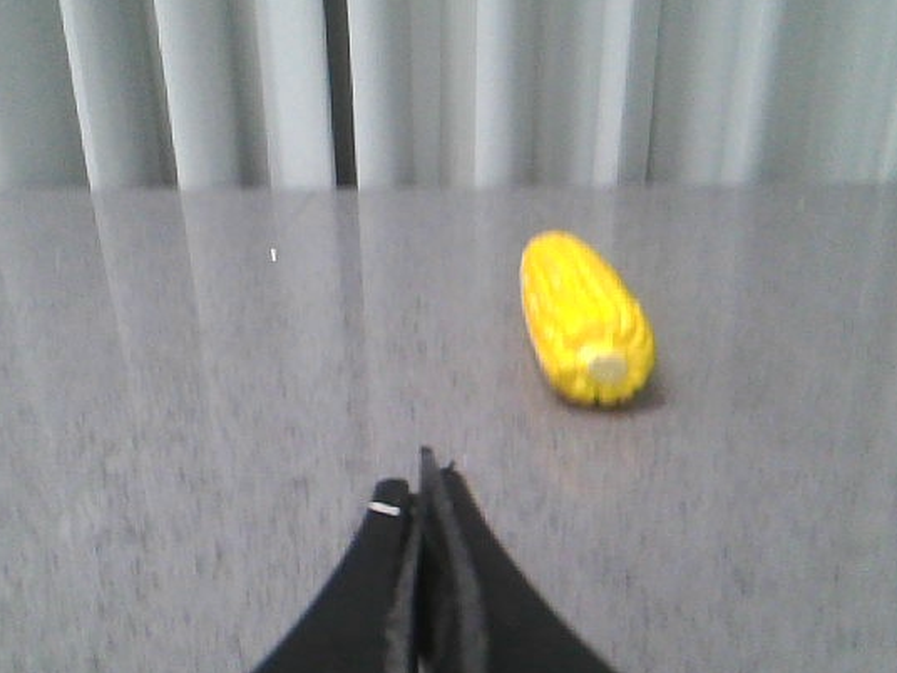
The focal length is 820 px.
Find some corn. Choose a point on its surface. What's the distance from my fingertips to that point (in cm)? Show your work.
Where the fingertips would meet: pixel (429, 539), depth ≈ 11.7 cm
Corn: pixel (589, 332), depth ≈ 35.8 cm
Forward = object depth − fingertip depth = 35.8 − 11.7 = 24.1 cm
Right of the fingertips ≈ 7.6 cm
Down from the fingertips ≈ -2.4 cm
Total distance = √(forward² + right² + down²) = √(24.1² + 7.6² + (-2.4)²) = 25.4 cm
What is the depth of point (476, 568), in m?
0.087
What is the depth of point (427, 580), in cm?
9.0
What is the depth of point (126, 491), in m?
0.321
